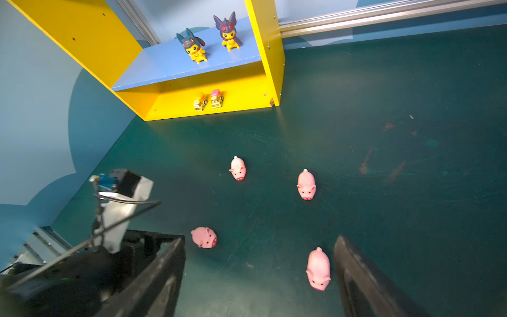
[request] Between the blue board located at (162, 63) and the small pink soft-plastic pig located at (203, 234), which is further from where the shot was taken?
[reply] That would be the blue board.
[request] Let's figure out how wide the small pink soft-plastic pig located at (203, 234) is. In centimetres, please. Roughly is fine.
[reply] 4 cm, roughly.
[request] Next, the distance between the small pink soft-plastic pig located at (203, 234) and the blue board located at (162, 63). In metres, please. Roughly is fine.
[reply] Roughly 0.47 m in a straight line.
